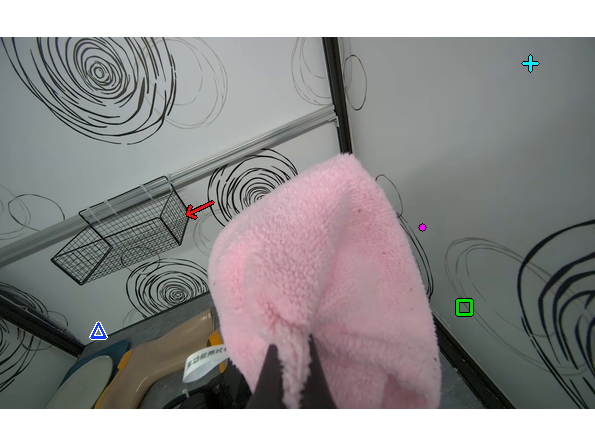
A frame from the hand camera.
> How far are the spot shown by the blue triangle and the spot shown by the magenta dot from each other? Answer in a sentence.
My estimate is 1196 mm.
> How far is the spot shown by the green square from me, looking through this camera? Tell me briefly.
Looks like 421 mm.
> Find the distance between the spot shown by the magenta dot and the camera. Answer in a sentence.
The camera is 461 mm from the spot shown by the magenta dot.
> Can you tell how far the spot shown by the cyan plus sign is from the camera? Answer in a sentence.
The camera is 200 mm from the spot shown by the cyan plus sign.
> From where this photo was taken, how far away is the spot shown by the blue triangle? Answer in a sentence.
The spot shown by the blue triangle sits about 832 mm away.
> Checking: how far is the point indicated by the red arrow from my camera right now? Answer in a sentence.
Its depth is about 639 mm.
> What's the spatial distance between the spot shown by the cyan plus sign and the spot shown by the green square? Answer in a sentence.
The distance is about 395 mm.
